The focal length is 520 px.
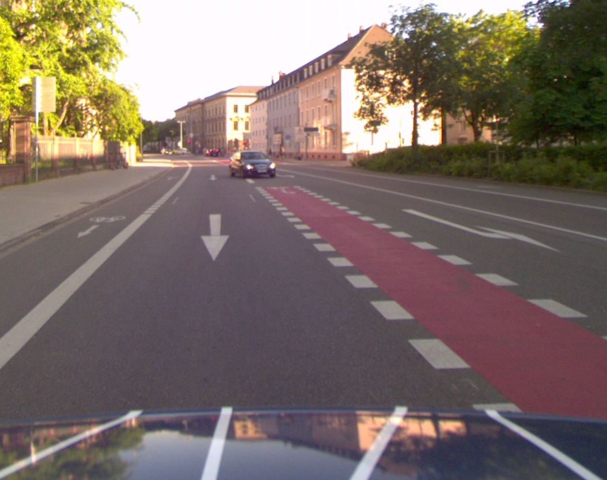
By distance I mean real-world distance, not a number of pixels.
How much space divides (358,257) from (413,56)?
87.1ft

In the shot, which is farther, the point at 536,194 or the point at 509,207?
the point at 536,194

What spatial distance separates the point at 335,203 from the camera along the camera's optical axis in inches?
584

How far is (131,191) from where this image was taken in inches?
748

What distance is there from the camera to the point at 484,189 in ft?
67.7

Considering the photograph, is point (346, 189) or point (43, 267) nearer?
point (43, 267)

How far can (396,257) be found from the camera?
798 centimetres

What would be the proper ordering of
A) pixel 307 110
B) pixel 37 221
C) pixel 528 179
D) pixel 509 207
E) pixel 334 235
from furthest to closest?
1. pixel 307 110
2. pixel 528 179
3. pixel 509 207
4. pixel 37 221
5. pixel 334 235

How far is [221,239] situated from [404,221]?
163 inches

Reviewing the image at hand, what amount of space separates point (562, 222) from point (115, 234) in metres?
9.12

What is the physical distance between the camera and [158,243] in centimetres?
890

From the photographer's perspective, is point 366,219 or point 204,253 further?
point 366,219

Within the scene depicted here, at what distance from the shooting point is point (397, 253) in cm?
827

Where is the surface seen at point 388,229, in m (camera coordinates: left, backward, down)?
(-1.55, -10.49, -0.26)

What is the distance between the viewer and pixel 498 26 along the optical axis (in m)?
41.7

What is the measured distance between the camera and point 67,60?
2747cm

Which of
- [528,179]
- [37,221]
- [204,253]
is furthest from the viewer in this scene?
[528,179]

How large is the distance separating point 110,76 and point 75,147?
8074 mm

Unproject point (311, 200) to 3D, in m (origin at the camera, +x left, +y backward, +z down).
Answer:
(-0.13, -15.67, -1.22)

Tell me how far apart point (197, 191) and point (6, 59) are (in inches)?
320

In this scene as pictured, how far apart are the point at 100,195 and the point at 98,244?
355 inches

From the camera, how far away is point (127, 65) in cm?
3424

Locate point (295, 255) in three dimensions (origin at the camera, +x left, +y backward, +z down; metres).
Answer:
(0.18, -7.93, 0.21)
